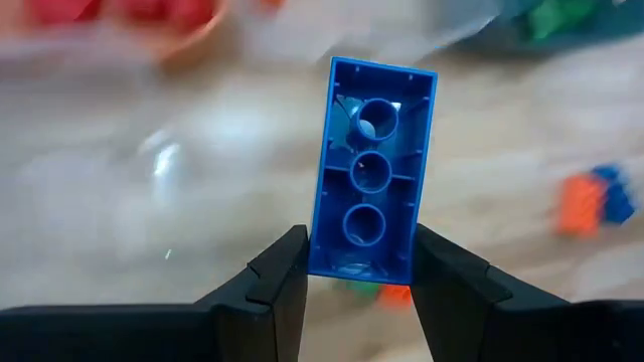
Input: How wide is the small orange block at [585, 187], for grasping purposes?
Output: around 0.050 m
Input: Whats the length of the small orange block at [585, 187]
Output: around 0.071 m
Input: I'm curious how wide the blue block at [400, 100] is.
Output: around 0.030 m
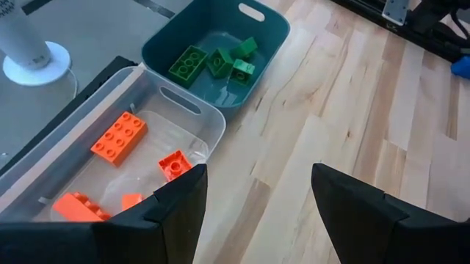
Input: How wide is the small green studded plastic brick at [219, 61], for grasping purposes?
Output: around 0.041 m
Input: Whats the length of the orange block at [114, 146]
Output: around 0.063 m
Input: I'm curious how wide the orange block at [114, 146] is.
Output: around 0.038 m
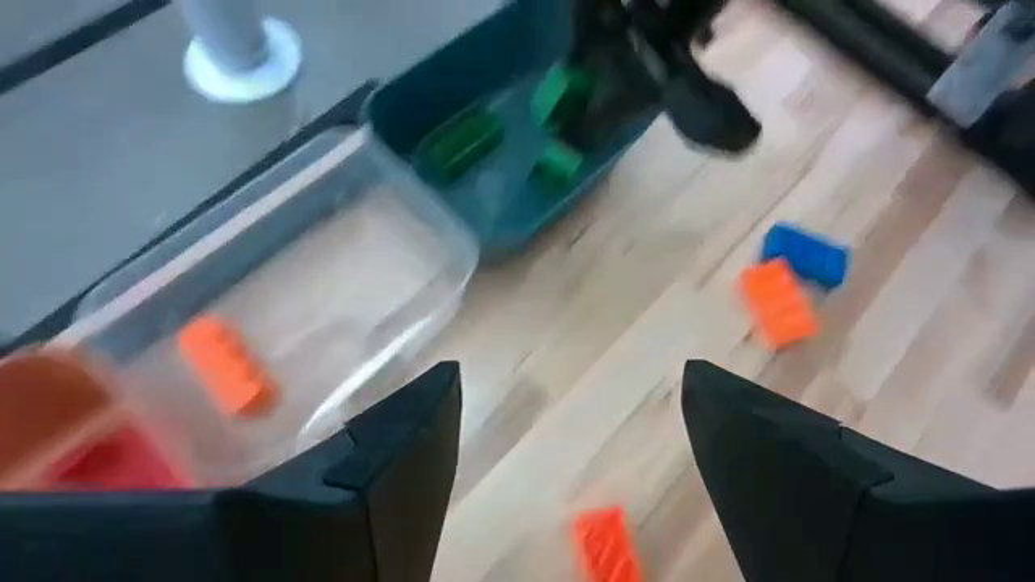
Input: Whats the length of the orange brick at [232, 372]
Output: around 0.072 m
